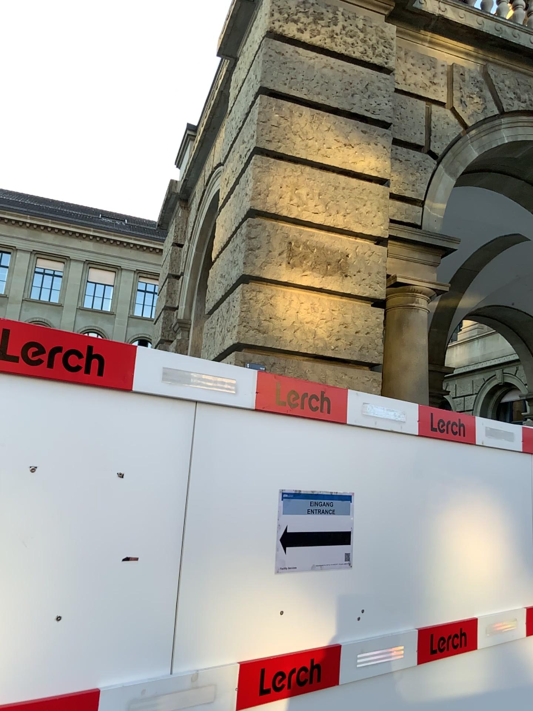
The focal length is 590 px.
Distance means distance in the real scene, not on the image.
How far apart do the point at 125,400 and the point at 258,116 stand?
341 cm

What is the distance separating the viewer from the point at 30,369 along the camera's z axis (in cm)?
165

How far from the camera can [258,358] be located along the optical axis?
4.16 m

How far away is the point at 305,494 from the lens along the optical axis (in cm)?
230

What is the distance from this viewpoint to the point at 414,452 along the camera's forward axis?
279 cm

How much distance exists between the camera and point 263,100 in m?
4.62

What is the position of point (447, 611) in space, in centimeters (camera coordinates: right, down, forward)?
(88, 127, 285)

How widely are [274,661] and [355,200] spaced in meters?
3.47

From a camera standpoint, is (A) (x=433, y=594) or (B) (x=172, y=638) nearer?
(B) (x=172, y=638)

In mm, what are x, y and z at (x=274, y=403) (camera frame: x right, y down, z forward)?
(35, 207, 2232)

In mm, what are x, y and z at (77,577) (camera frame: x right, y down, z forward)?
(-536, 656, 1688)

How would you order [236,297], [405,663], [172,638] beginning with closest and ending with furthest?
[172,638]
[405,663]
[236,297]

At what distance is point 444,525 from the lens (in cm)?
290

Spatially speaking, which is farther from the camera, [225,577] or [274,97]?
[274,97]

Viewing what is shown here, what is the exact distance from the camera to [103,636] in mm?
1712

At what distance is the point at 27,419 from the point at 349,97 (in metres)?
4.11

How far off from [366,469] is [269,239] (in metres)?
2.30

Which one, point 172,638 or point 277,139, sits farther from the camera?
point 277,139

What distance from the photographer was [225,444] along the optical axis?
209 cm

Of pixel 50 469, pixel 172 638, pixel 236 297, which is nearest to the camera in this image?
pixel 50 469

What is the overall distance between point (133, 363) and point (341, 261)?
290 centimetres

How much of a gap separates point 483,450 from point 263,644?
170 centimetres

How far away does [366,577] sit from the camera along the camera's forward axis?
2.48 meters
